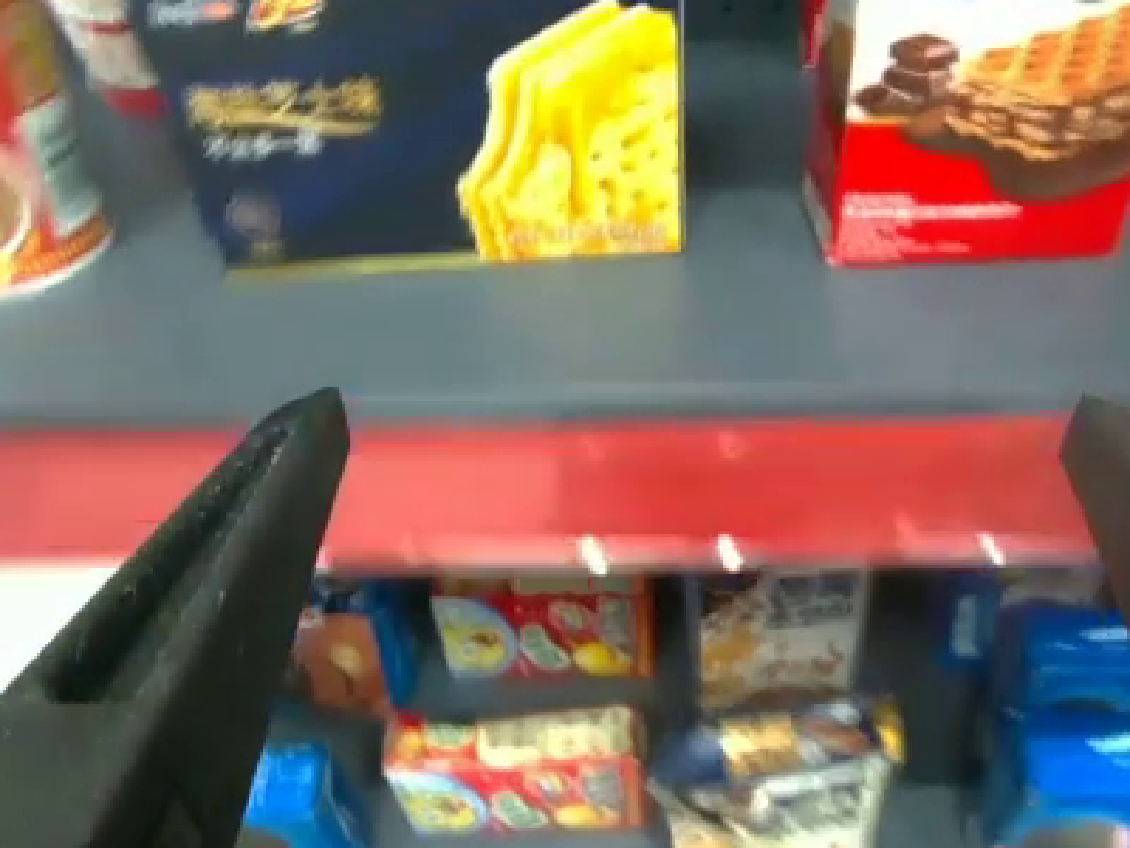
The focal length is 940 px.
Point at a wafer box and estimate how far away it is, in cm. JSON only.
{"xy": [427, 100], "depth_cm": 28.2}
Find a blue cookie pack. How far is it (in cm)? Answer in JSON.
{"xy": [303, 843], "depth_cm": 54.1}
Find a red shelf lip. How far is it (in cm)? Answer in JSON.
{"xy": [936, 493], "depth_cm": 26.7}
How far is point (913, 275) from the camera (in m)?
0.31
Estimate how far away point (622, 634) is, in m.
0.62
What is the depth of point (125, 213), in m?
0.36
